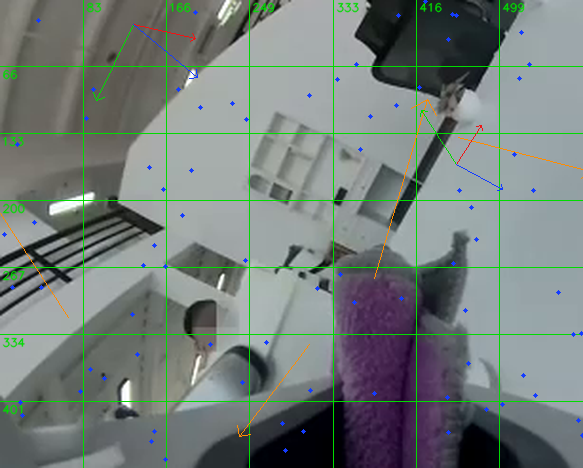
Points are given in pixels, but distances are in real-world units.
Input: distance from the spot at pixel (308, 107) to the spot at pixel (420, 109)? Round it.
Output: Looks like 135 cm.
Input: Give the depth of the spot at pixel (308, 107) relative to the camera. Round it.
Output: The camera is 330 cm from the spot at pixel (308, 107).
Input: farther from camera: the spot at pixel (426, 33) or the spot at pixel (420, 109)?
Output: The spot at pixel (420, 109) is deeper.
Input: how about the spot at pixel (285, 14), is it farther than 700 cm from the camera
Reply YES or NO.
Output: NO
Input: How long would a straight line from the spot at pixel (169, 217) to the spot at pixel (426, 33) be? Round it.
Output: Roughly 391 cm in a straight line.
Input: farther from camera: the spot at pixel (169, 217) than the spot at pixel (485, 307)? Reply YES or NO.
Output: YES
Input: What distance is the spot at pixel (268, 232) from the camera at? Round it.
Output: Roughly 382 cm.
